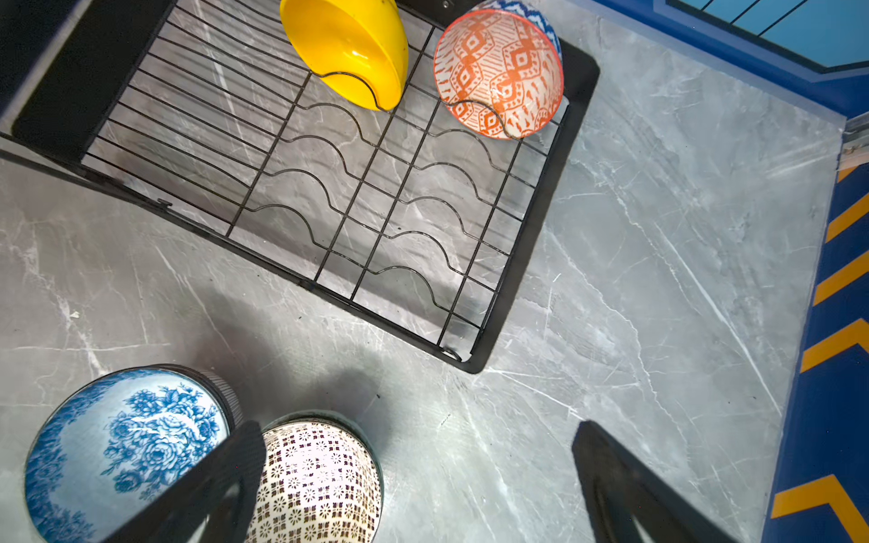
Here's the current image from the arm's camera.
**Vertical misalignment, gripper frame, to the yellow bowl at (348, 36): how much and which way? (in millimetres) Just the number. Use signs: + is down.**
-136

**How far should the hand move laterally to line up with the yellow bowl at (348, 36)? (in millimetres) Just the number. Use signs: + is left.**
68

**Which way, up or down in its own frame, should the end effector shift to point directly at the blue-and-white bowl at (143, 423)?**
down

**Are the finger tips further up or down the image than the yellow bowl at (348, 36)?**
down

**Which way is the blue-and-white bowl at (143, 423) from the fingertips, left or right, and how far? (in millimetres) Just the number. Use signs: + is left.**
228

